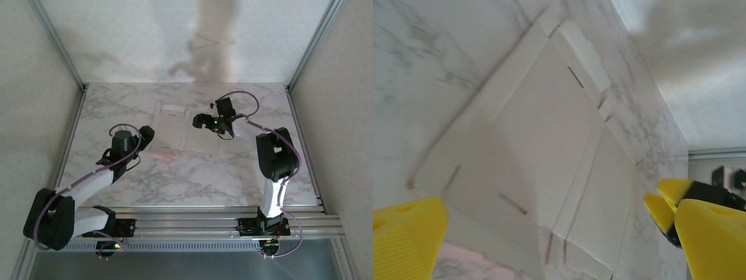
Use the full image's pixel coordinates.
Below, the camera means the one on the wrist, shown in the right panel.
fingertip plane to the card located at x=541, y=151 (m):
0.149
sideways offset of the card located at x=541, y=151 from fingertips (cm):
2.3 to the left
